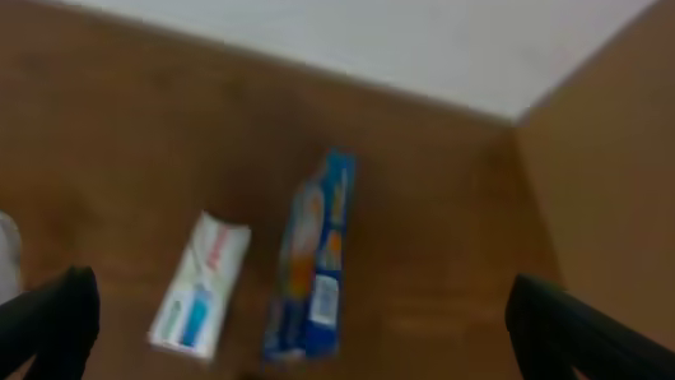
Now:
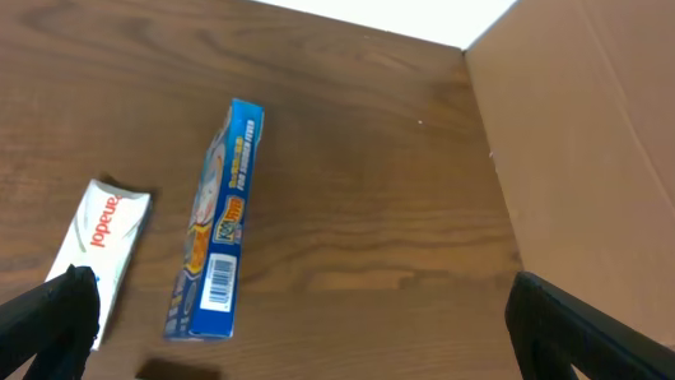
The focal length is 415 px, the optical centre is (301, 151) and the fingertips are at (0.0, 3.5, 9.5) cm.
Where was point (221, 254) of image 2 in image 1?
[327, 278]
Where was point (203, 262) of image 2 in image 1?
[308, 284]
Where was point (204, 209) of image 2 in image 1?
[303, 242]
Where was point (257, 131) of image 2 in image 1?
[351, 178]
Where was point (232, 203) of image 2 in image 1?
[333, 236]
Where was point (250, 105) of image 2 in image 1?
[344, 156]
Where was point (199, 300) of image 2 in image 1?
[308, 317]
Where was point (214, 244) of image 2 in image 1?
[320, 269]
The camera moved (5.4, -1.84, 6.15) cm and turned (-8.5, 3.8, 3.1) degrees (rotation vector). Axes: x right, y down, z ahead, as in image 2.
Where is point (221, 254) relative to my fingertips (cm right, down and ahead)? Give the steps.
Same point in image 1: (327, 278)
Lens distortion: small
With the camera's turn undone = (327, 278) rotated by (8.5, -3.8, -3.1) degrees = (304, 212)
Parallax in x = 304 - 221 = 83 px
Pixels from centre = 304 - 301 = 3 px
Depth = (focal length * move right - pixels from centre * move ahead) / parallax = (415 * 5.4 - 3 * 6.15) / 83 = (2241 - 18.45) / 83 = 2222.55 / 83 = 26.8 cm
Right of the camera = (x - centre x) * depth / focal length = (221 - 301) * 26.8 / 415 = -5.2 cm
Down from the camera = (y - centre y) * depth / focal length = (254 - 151) * 26.8 / 415 = 6.7 cm
Offset = (right, down, depth) - fingertips = (-5.2, 6.7, 26.8) - (0.0, 3.5, 9.5) = (-5.2, 3.2, 17.3) cm
Between the fingers? no
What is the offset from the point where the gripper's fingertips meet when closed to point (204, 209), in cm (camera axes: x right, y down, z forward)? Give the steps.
Same point in image 1: (303, 242)
Lens distortion: small
With the camera's turn undone = (303, 242) rotated by (8.5, -3.8, -3.1) degrees = (279, 180)
Parallax in x = 279 - 204 = 75 px
Pixels from centre = 279 - 301 = -22 px
Depth = (focal length * move right - pixels from centre * move ahead) / parallax = (415 * 5.4 - (-22) * 6.15) / 75 = (2241 - (-135.3)) / 75 = 2376.3 / 75 = 31.7 cm
Right of the camera = (x - centre x) * depth / focal length = (204 - 301) * 31.7 / 415 = -7.4 cm
Down from the camera = (y - centre y) * depth / focal length = (209 - 151) * 31.7 / 415 = 4.4 cm
Offset = (right, down, depth) - fingertips = (-7.4, 4.4, 31.7) - (0.0, 3.5, 9.5) = (-7.4, 0.9, 22.2) cm
Between the fingers? no
